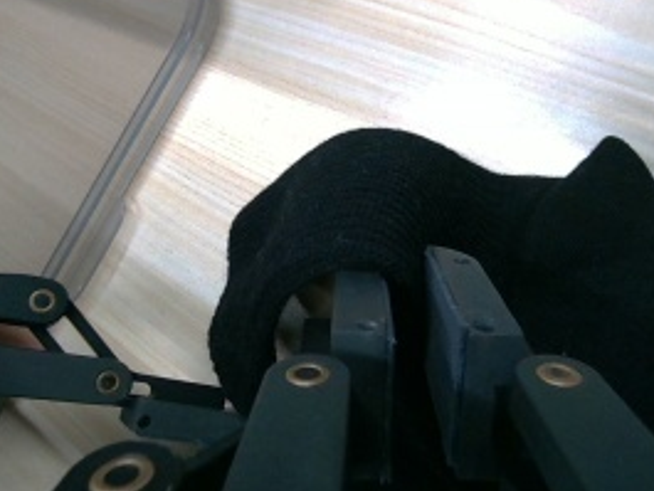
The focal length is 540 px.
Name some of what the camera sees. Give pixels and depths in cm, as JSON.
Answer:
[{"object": "black sock", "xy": [576, 260], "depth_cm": 12.1}]

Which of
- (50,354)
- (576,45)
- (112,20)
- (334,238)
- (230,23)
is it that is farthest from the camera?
(112,20)

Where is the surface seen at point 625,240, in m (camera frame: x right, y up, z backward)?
(0.067, 0.001, -0.116)

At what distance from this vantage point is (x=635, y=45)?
0.144 m

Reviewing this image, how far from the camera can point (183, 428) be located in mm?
121

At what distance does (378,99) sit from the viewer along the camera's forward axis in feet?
0.562

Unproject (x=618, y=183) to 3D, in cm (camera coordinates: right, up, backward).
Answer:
(6.7, 1.4, -12.0)

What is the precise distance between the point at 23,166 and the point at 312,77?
0.425 ft

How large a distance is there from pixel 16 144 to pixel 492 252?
0.204 m

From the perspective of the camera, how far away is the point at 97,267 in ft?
0.643

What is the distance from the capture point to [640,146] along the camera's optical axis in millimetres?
135

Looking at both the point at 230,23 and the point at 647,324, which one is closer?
the point at 647,324

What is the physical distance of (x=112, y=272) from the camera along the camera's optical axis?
0.193m

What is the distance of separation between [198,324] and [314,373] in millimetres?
110

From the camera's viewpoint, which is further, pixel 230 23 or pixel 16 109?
pixel 16 109

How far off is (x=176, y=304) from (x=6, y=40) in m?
0.170

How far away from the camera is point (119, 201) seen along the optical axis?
201 mm

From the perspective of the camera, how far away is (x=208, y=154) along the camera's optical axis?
0.630ft
